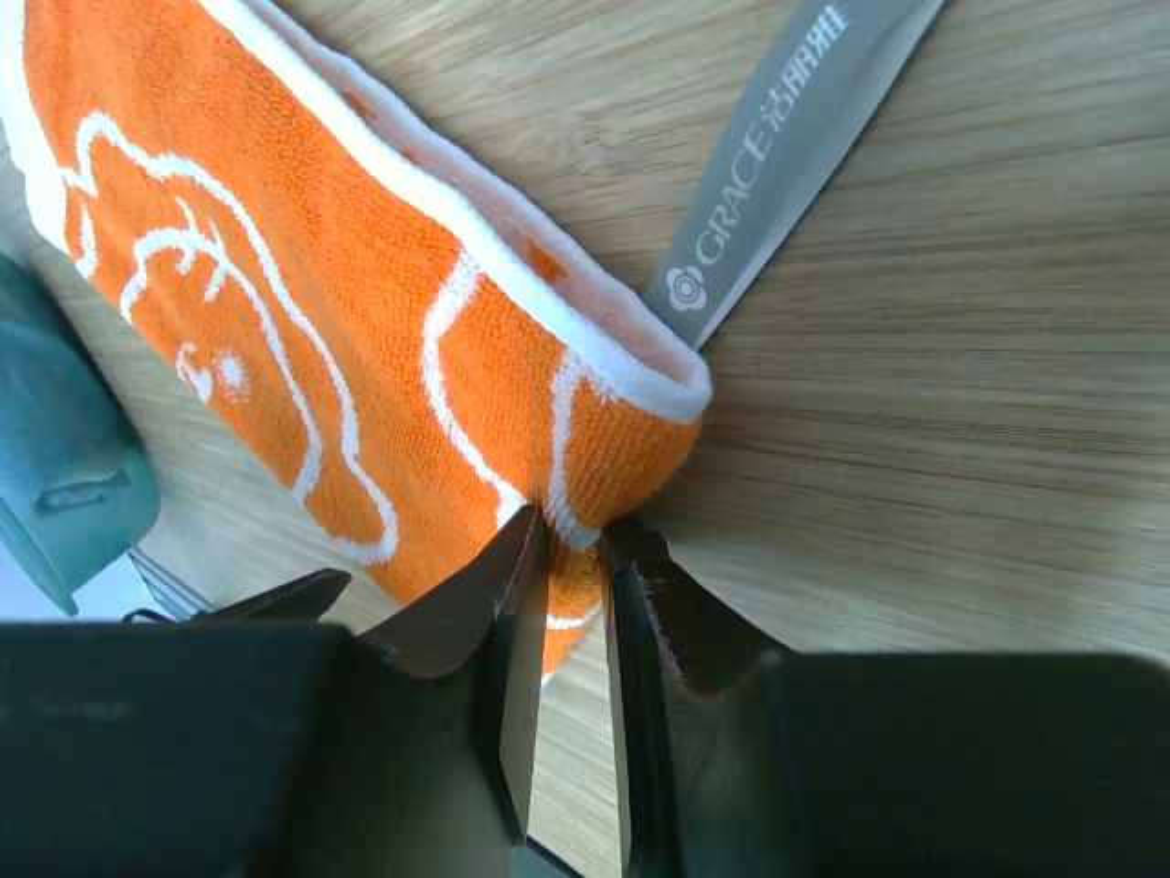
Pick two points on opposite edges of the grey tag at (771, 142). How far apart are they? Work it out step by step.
Real size: about 1.5 cm
Endpoints: (732, 116), (826, 179)
Apparent size = sqrt((826 - 732)^2 + (179 - 116)^2) = 113 px
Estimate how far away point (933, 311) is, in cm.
8.8
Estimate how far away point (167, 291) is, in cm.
21.9
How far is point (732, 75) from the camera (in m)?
0.090
